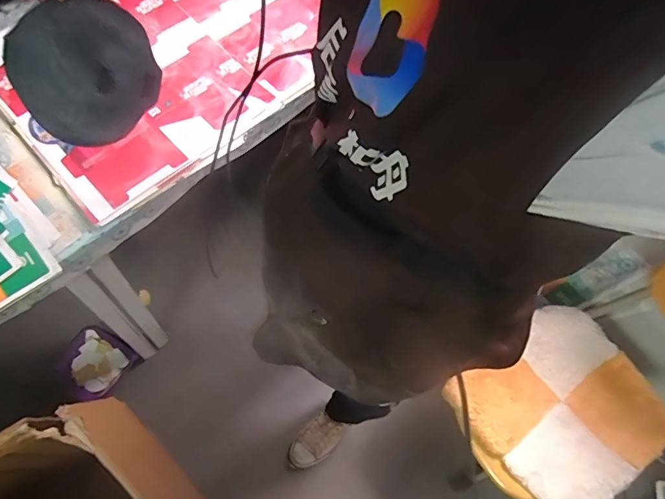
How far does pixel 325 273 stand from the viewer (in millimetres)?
481

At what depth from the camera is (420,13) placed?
10.73 inches

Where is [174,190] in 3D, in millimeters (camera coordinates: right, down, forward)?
(-286, -105, 817)

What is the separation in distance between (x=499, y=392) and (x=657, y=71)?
3.205 feet

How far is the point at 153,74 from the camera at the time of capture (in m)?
0.507

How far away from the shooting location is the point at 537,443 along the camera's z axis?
1028 millimetres

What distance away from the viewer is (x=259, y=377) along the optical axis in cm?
141.9

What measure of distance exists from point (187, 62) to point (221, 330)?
83.2 cm

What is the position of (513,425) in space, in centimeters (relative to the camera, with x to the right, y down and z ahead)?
(38.5, 38.5, 103.0)

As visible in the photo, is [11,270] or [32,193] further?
[32,193]

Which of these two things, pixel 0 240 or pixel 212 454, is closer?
pixel 0 240

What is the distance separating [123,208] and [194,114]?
0.760ft

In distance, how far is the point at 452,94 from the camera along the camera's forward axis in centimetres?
27.5

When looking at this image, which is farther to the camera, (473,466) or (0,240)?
(473,466)

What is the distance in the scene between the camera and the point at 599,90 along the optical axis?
0.223 metres

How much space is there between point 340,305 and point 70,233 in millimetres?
503

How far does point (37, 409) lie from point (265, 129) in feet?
4.298

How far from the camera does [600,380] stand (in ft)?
3.651

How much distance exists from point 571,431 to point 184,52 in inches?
44.30

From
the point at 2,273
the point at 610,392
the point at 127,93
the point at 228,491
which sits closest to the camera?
the point at 127,93

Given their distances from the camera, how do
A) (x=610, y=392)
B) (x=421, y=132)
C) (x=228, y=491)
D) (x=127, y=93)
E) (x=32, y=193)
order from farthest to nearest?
(x=228, y=491)
(x=610, y=392)
(x=32, y=193)
(x=127, y=93)
(x=421, y=132)

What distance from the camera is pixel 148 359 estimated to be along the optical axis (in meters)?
1.393

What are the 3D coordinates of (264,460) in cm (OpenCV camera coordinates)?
(-20.9, 64.7, 135.3)
